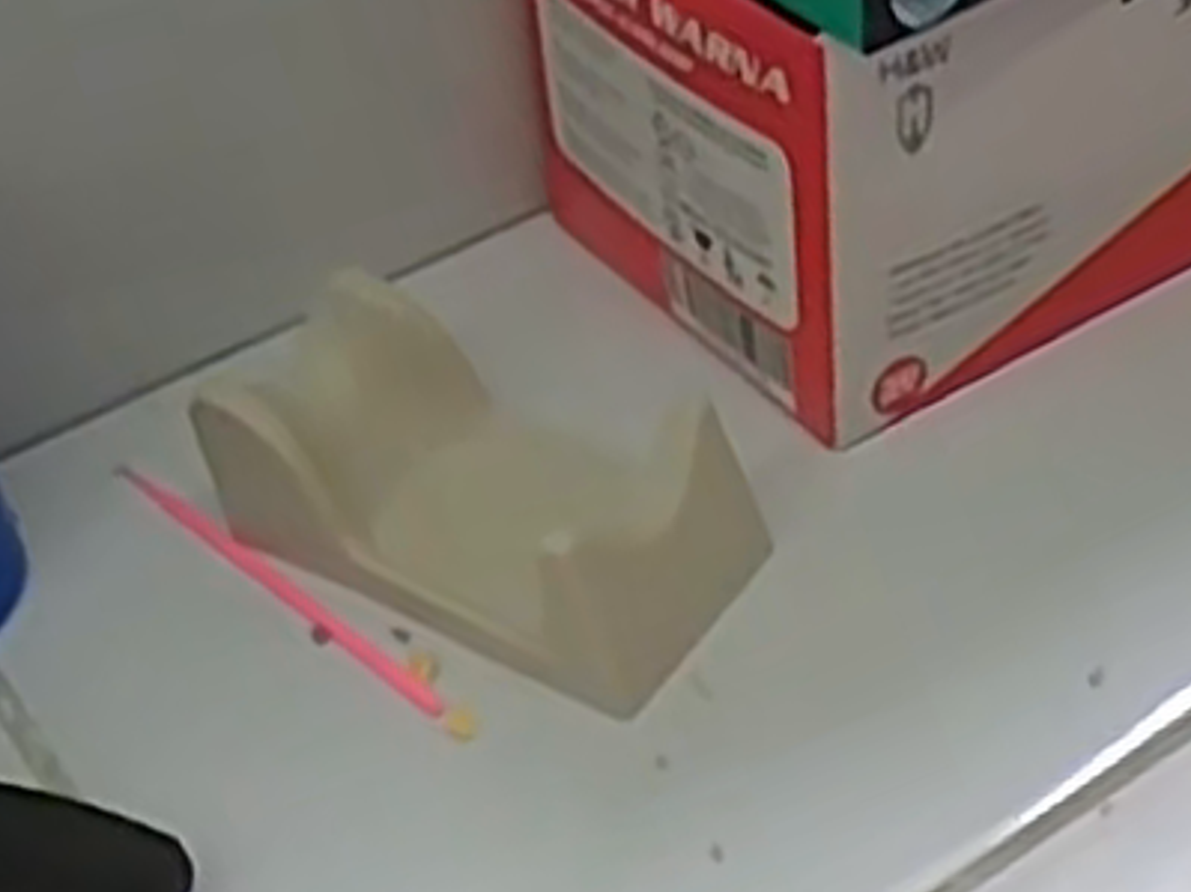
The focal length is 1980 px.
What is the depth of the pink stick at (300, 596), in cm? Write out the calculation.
Endpoints: (120, 468), (447, 714)
Real size ≈ 7.4 cm
Apparent size = √((447 − 120)² + (714 − 468)²) = 409 px
Distance from the camera = focal length × real size ÷ apparent size = 1980 × 7.4 ÷ 409 = 35.8 cm
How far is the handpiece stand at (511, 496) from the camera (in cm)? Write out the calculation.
Endpoints: (214, 382), (716, 621)
Real size ≈ 9.8 cm
Apparent size = √((716 − 214)² + (621 − 382)²) = 556 px
Distance from the camera = focal length × real size ÷ apparent size = 1980 × 9.8 ÷ 556 = 34.9 cm
